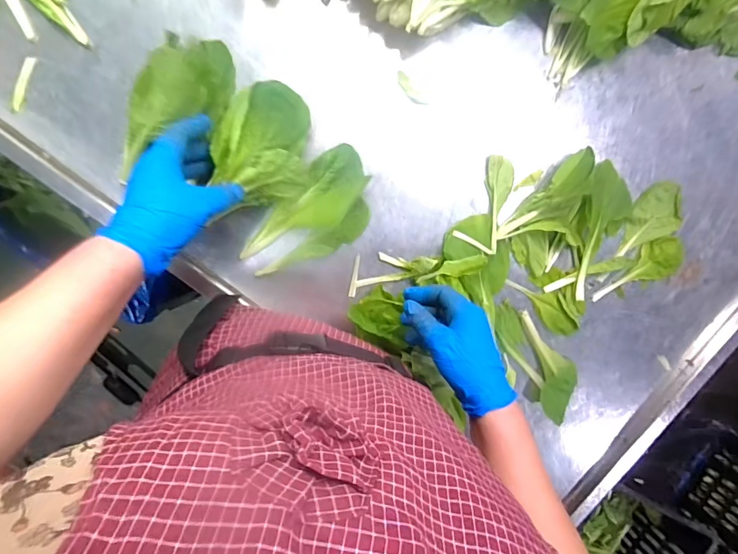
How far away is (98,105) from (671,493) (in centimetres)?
149.7

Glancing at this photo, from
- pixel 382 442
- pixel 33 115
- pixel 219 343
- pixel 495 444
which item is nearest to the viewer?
pixel 382 442

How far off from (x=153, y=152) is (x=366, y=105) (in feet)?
0.827

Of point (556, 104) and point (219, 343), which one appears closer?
point (219, 343)

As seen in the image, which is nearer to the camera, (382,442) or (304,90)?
(382,442)

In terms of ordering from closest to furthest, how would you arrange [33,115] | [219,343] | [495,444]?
[495,444] < [219,343] < [33,115]

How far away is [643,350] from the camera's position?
0.531 metres

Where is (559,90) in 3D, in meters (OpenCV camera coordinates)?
(0.225, -0.218, 0.497)

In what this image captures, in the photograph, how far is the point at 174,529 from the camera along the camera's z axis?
0.163 metres

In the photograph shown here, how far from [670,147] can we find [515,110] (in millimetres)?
195

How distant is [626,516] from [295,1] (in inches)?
48.08

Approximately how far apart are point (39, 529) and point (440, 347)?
12.29 inches

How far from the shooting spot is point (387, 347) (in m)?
0.510

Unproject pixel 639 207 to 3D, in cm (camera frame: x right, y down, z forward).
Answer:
(33.1, -8.4, 50.7)

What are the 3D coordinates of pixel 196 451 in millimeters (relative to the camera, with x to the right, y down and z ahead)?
(-78, 80, 192)

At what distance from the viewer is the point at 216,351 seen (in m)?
0.411

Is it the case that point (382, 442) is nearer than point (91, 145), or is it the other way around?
point (382, 442)

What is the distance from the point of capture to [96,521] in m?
0.160

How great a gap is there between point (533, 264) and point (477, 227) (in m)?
0.085

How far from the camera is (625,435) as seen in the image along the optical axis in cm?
54.6

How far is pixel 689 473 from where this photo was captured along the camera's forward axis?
1076mm

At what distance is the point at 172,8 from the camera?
0.474 metres

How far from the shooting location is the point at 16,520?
0.543ft
